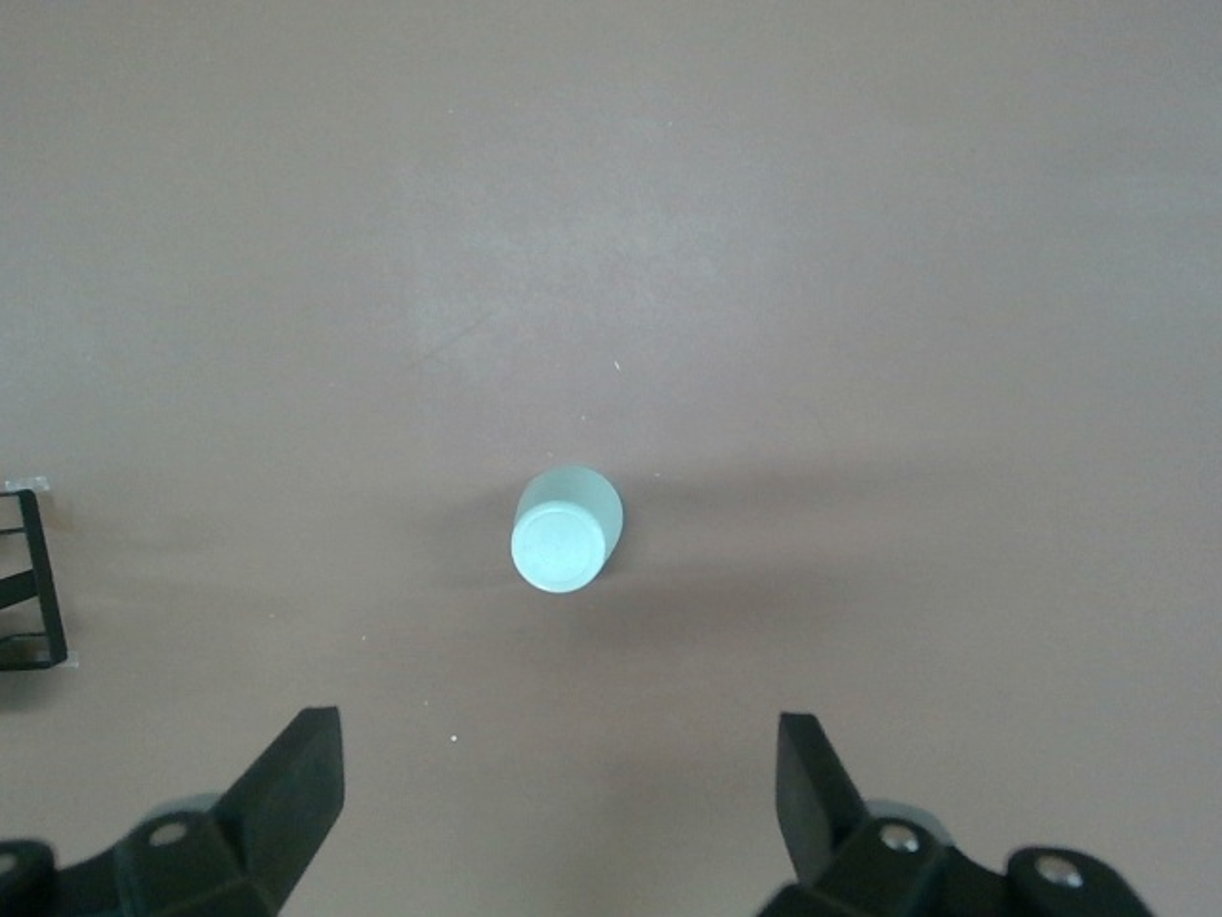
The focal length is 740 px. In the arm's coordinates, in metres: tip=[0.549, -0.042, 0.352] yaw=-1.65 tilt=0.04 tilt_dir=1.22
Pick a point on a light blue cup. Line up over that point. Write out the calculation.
Light blue cup: pixel (569, 511)
Where the gripper would land: (612, 498)
Gap right in the image ~ -0.023 m
Gap up in the image ~ 0.003 m
Image right, in the arm's axes = (cos(yaw), sin(yaw)) = (cos(-1.65), sin(-1.65)) = (-0.079, -0.997)
Image up, in the arm's axes = (-sin(yaw), cos(yaw)) = (0.997, -0.079)
Move = gap right * image right + gap up * image up = -0.023 * (-0.079, -0.997) + 0.003 * (0.997, -0.079) = (0.005, 0.023) m
Target = tip + move = (0.549, -0.042) + (0.005, 0.023) = (0.554, -0.019) m
Length of the move = sqrt(0.005**2 + 0.023**2) = 0.024 m
Already lined up (within 0.02 m)? 0.024 >= 0.02, so no
